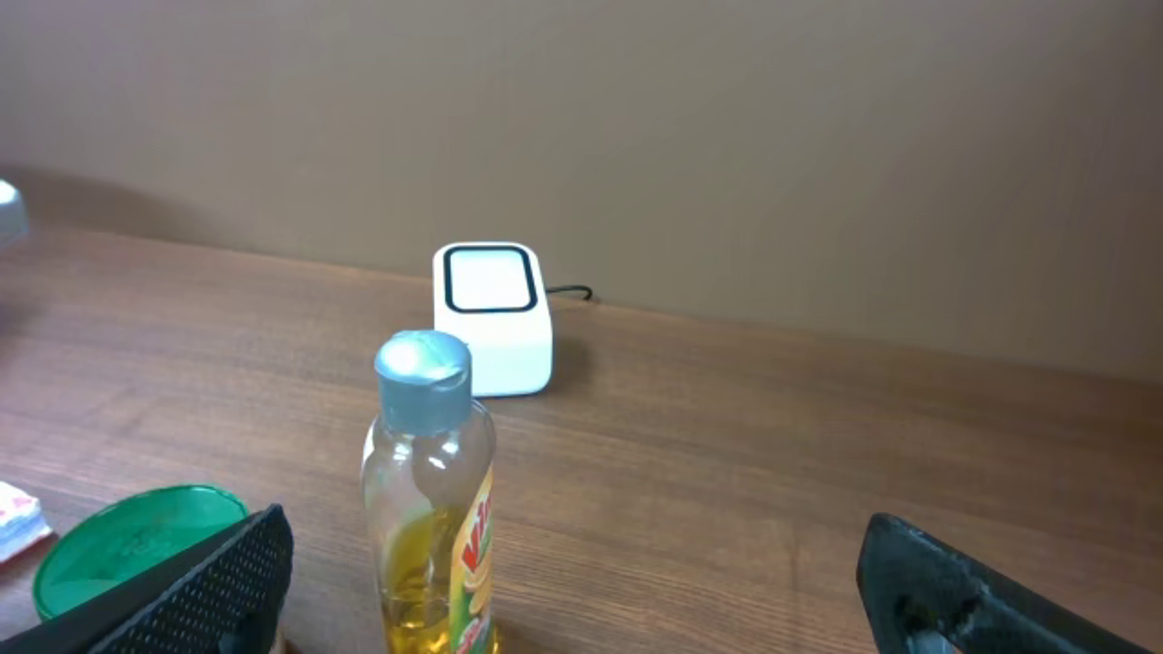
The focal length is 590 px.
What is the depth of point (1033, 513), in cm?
38.3
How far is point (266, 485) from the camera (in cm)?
35.9
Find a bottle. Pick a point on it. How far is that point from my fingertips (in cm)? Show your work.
Where the fingertips would meet: at (574, 542), depth ~ 9.5 cm
Bottle: at (433, 438), depth ~ 19.6 cm
Ahead = object depth - fingertip depth = 19.6 - 9.5 = 10.1 cm
Right of the fingertips ~ -4.7 cm
Down from the fingertips ~ 0.3 cm
Total distance = sqrt(ahead**2 + right**2 + down**2) = sqrt(10.1**2 + (-4.7)**2 + 0.3**2) = 11.1 cm
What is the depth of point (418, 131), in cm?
61.0
